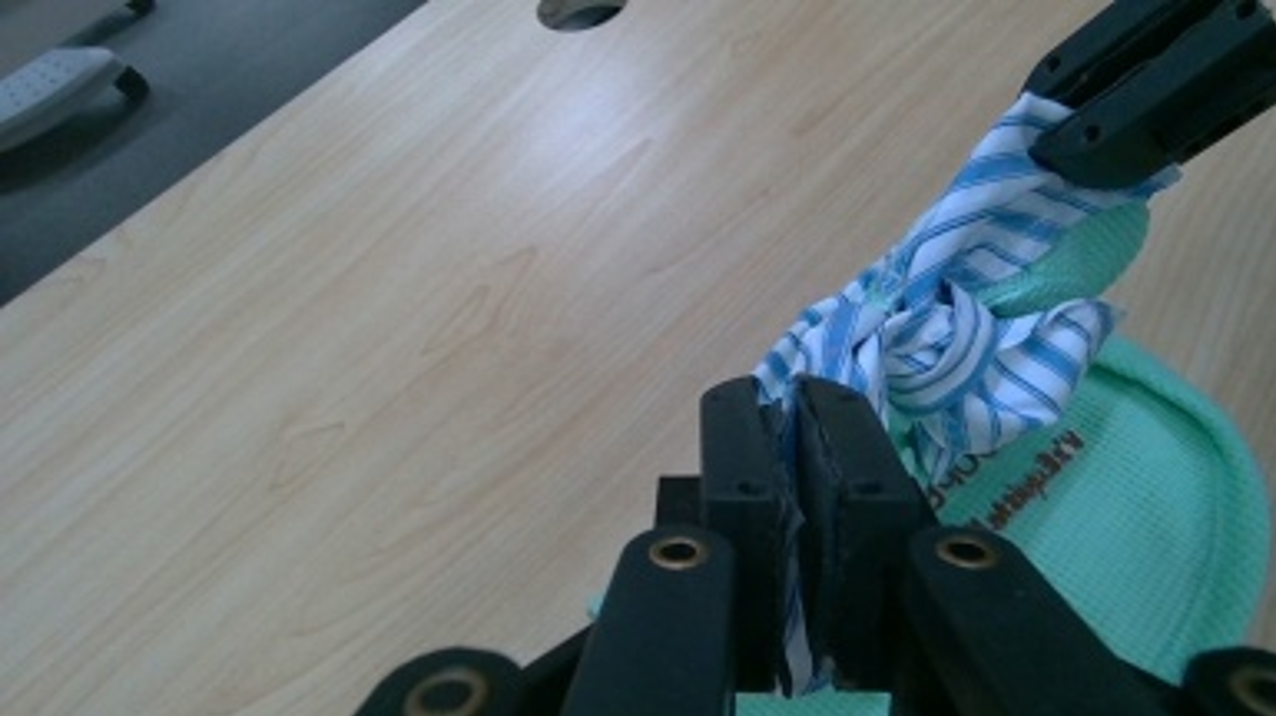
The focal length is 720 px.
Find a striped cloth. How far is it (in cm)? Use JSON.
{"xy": [969, 372], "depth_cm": 13.2}
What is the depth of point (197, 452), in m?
0.263
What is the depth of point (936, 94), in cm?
30.3
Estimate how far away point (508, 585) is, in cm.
22.1
